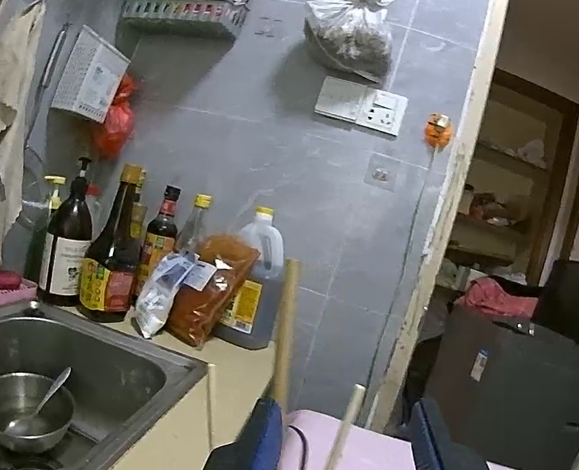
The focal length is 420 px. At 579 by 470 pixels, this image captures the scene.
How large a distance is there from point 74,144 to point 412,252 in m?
0.734

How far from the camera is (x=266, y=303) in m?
0.759

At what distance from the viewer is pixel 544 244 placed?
1.878 meters

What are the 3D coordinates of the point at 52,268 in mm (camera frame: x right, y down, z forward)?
(-423, 43, 667)

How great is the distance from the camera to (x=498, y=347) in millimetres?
1132

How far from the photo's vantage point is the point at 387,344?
32.12 inches

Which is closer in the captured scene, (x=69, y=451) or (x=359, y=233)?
(x=69, y=451)

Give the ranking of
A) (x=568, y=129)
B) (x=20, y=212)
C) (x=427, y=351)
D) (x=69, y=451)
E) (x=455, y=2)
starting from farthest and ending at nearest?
(x=568, y=129) > (x=427, y=351) > (x=455, y=2) > (x=20, y=212) > (x=69, y=451)

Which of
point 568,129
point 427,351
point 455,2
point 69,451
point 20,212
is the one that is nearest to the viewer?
point 69,451

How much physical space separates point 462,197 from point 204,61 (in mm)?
1611

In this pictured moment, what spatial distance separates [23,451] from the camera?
0.449m

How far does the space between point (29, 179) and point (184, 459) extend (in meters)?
0.591

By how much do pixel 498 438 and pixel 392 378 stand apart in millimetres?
645

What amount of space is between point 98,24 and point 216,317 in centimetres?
64.4

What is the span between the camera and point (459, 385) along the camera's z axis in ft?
4.276

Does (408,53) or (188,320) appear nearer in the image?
(188,320)

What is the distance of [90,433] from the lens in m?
0.564

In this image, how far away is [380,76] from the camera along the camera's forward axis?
0.802 meters

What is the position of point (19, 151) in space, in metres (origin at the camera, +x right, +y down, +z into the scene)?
(-0.442, -0.153, 0.582)

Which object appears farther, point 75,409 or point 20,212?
point 20,212

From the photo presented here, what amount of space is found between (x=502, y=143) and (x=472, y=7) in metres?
1.454

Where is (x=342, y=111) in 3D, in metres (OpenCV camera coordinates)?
(0.100, -0.249, 0.821)

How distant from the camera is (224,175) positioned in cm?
85.8
